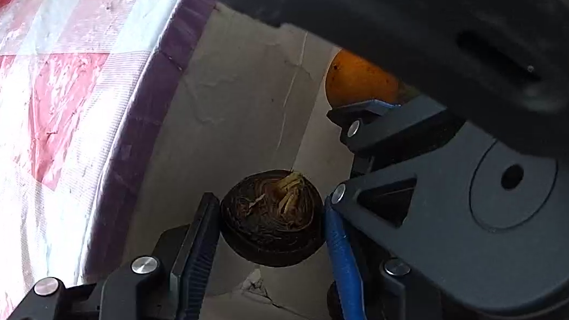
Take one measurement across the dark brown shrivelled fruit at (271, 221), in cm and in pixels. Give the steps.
True size: about 3.6 cm
Endpoints: (270, 170), (273, 267)
Apparent size = sqrt((273 - 270)^2 + (267 - 170)^2) = 97 px
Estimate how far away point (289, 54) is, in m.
0.171
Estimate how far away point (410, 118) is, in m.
0.081
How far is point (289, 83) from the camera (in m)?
0.175
